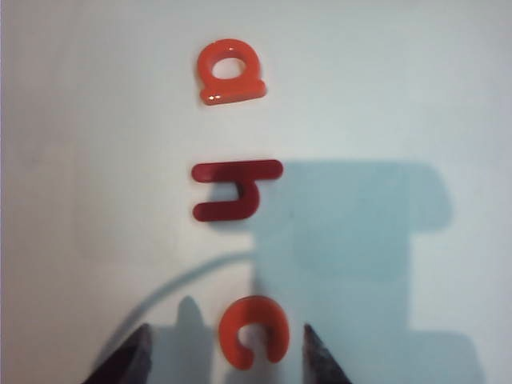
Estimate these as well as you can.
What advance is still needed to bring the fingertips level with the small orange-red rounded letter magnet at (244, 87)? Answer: 0.066 m
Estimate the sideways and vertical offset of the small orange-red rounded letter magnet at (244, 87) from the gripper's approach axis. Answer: right: 0.002 m; up: 0.046 m
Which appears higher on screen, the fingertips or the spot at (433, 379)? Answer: the fingertips
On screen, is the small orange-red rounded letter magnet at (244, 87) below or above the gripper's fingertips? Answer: above
